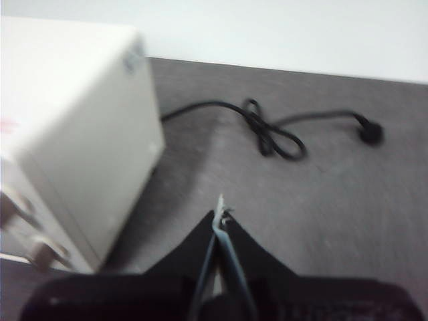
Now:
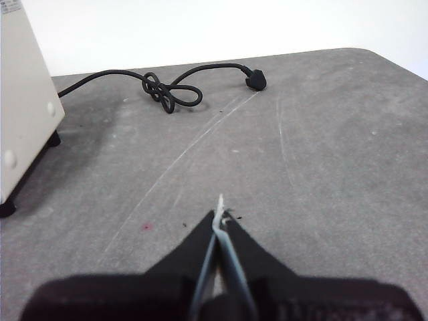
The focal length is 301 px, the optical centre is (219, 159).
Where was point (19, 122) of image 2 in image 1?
[124, 181]
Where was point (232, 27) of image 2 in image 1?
[358, 43]
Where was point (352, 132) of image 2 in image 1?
out of view
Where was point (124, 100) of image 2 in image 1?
[220, 120]
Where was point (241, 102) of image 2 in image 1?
[346, 160]
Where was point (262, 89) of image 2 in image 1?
[375, 145]
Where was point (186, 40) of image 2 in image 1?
[299, 47]
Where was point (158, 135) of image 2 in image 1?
[248, 189]
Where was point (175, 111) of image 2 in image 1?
[270, 154]
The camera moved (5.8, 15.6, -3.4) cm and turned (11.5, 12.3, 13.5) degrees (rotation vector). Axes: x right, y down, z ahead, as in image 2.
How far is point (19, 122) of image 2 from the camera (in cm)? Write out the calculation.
In image 1: (124, 181)
Lens distortion: small
Without the rotation = (124, 181) rotated by (-11.5, -12.3, -13.5) degrees = (57, 282)
Shift in y = 282 − 122 = 160 px
Pixels from centre = 282 − 159 = 123 px
Depth = (focal length × move down − pixels from centre × move ahead) ÷ shift = (301 × 15.6 − 123 × (-3.4)) ÷ 160 = (4695.6 − (-418.2)) ÷ 160 = 5113.8 ÷ 160 = 32.0 cm
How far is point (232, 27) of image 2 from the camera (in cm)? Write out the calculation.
In image 1: (358, 43)
Lens distortion: small
Without the rotation = (358, 43) rotated by (-11.5, -12.3, -13.5) degrees = (260, 94)
Shift in y = 94 − 27 = 67 px
Pixels from centre = 94 − 159 = -65 px
Depth = (focal length × move down − pixels from centre × move ahead) ÷ shift = (301 × 15.6 − (-65) × (-3.4)) ÷ 67 = (4695.6 − 221) ÷ 67 = 4474.6 ÷ 67 = 66.8 cm
